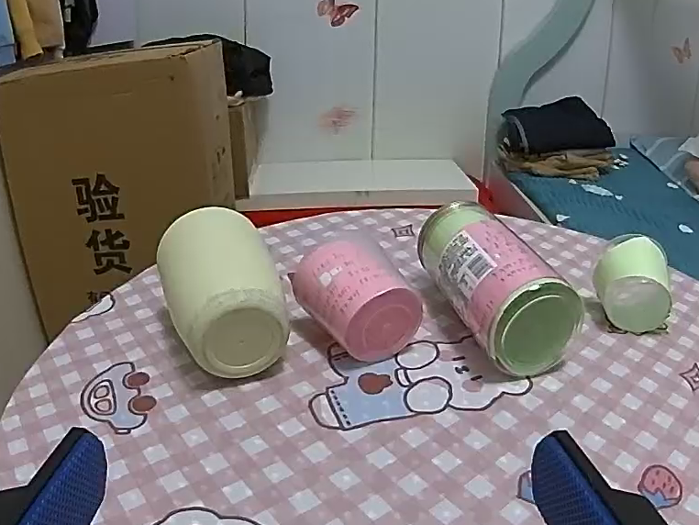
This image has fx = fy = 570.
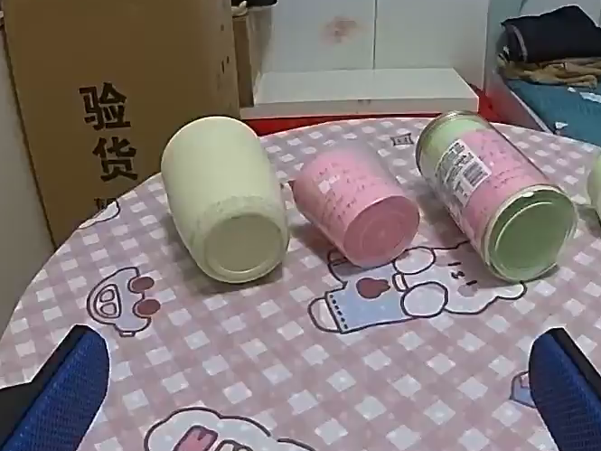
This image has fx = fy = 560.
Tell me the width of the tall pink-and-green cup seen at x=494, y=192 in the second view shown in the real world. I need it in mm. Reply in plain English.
Around 62 millimeters across.
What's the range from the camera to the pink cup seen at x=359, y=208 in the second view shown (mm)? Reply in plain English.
The camera is 331 millimeters from the pink cup seen at x=359, y=208 in the second view shown.
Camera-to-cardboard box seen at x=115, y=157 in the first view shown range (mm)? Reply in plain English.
About 1016 millimeters from the camera.
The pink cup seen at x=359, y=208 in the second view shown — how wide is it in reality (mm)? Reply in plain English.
About 57 millimeters, judging by the image.
